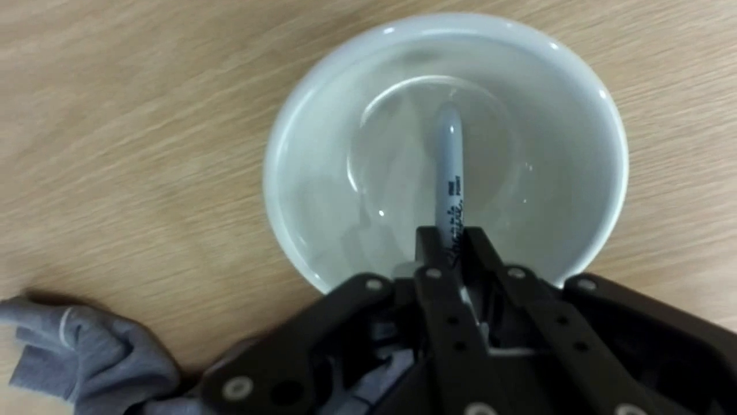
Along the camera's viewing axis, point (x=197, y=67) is 199 mm out.
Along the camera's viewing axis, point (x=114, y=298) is 282 mm out.
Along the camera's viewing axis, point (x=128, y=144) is 223 mm out.
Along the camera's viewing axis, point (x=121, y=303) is 284 mm out.
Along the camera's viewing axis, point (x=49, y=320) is 262 mm out.
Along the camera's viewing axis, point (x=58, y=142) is 225 mm out.
